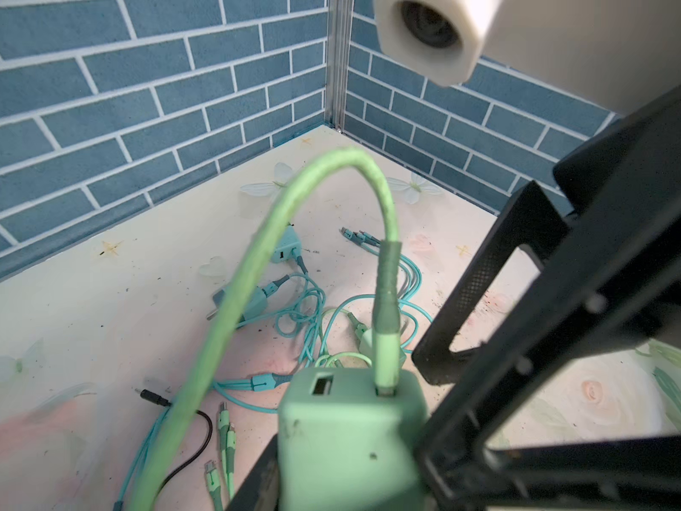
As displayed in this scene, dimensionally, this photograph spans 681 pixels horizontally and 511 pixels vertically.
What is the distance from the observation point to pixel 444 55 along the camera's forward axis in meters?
0.067

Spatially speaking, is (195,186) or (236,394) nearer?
(236,394)

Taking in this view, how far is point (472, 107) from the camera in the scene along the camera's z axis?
0.504 meters

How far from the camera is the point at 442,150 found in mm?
577

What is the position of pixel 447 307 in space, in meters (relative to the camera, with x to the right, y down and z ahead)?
(0.043, 0.020, 0.111)

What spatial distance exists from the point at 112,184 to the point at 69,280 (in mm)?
136

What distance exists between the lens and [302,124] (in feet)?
2.120

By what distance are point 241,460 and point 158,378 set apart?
0.116 meters

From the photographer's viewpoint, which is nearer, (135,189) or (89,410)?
(89,410)

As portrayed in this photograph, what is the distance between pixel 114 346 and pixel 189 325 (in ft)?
0.236

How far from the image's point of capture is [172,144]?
0.455 metres

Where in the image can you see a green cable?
[237,283]

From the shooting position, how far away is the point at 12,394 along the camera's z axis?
0.884ft

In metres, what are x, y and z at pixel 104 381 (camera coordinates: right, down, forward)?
(-0.231, 0.116, 0.282)

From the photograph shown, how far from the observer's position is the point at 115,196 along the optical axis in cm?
42.9

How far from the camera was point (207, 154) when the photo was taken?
0.508m

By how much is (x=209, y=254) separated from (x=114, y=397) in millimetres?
179

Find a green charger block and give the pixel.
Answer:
(348, 442)

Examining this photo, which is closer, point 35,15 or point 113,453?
point 113,453
